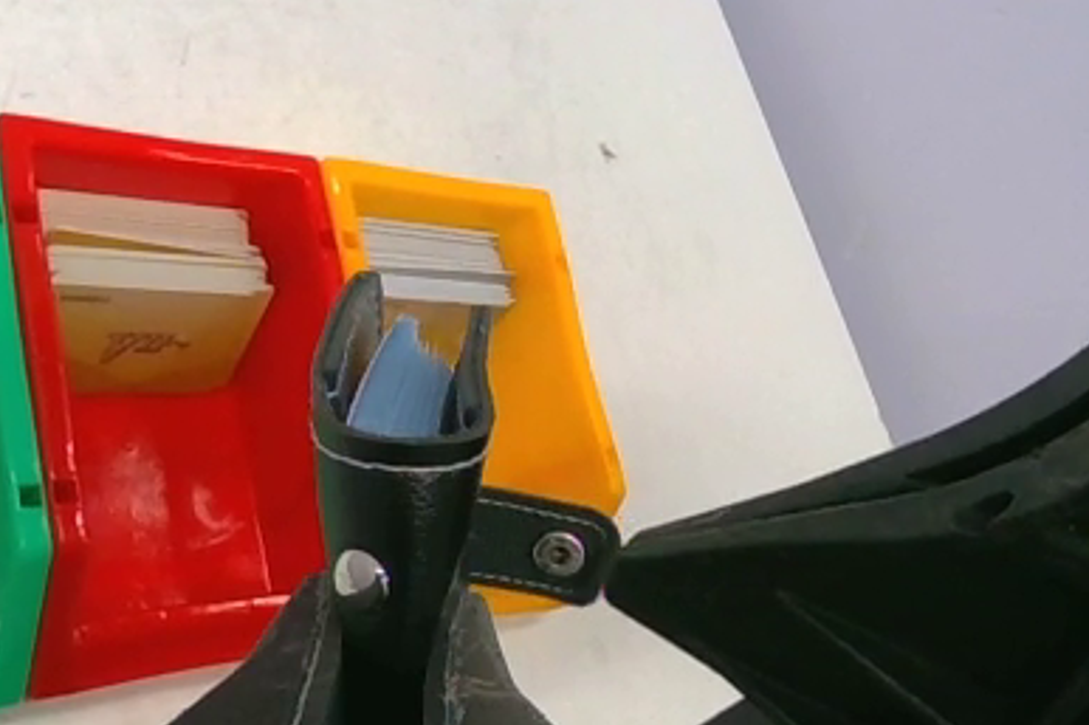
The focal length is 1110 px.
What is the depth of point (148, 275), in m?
0.39
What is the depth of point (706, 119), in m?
0.72
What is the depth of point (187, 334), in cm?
41.6
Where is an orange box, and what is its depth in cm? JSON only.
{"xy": [554, 449], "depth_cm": 48.7}
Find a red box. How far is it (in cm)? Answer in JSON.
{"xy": [184, 500], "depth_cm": 43.2}
